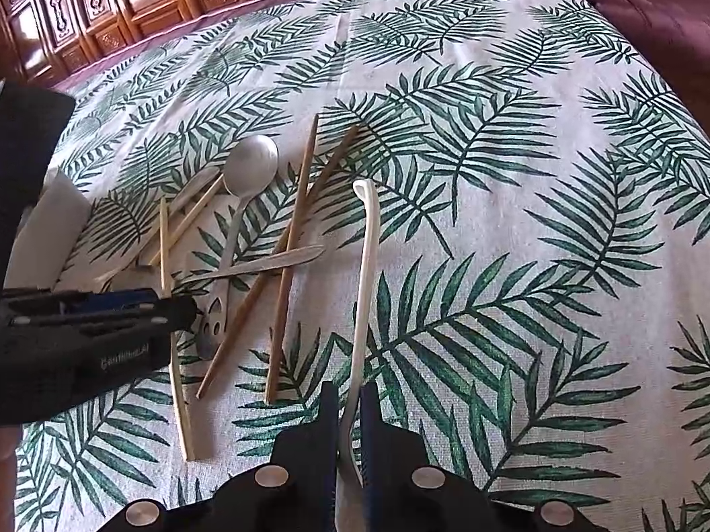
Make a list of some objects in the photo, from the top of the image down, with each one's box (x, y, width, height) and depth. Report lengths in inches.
1. light wooden chopstick: [265, 115, 54, 289], 8.1 in
2. light wooden chopstick: [197, 126, 162, 272], 8.3 in
3. metal spoon: [198, 135, 80, 223], 10.8 in

